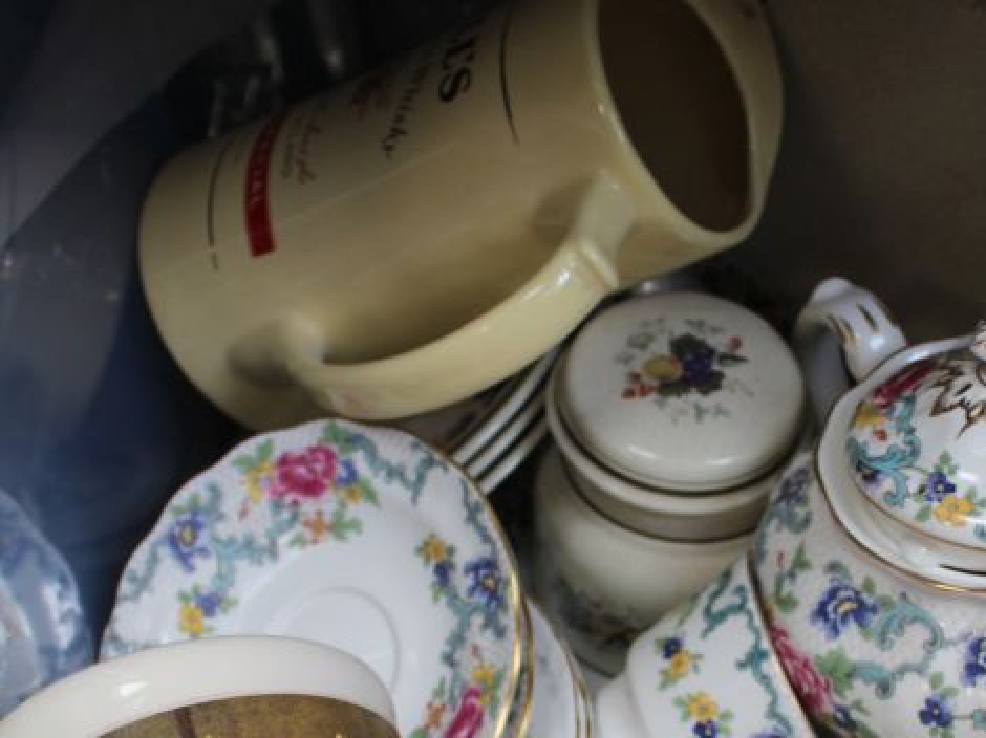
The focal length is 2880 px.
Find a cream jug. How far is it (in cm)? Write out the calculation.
Pixel: (466, 191)
Endpoints: (170, 342), (768, 40)
Size in pixels = sqrt((768 - 170)^2 + (342 - 40)^2) = 670 px
True size: about 17.6 cm
Depth = focal length * true size / size in pixels = 2880 * 17.6 / 670 = 75.7 cm
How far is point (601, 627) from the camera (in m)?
0.81
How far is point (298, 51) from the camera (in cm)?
85.7
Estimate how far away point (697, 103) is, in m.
0.79
